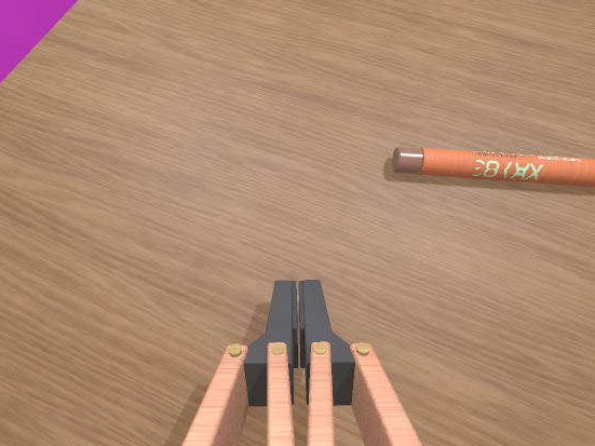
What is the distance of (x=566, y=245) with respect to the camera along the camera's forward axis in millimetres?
175

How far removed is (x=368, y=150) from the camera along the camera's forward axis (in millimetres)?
197

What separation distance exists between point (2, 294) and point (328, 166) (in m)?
0.208

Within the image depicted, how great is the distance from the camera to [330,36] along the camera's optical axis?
229 millimetres

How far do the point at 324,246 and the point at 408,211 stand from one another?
0.056 m

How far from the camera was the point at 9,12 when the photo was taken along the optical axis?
1.035 ft

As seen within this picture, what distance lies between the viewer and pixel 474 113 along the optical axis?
0.204 meters

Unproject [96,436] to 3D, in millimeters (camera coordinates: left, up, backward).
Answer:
(98, -104, -151)

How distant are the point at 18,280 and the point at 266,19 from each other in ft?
0.822

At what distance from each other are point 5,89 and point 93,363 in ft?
0.719

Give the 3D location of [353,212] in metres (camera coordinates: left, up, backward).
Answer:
(-0.034, 0.007, -0.184)

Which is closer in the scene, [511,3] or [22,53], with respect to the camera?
[511,3]

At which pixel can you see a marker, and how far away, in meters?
(510,167), 0.174 meters

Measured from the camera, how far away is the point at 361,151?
0.644ft

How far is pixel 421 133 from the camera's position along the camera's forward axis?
0.200m

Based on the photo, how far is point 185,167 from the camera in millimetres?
195

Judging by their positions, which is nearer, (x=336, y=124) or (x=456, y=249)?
(x=456, y=249)
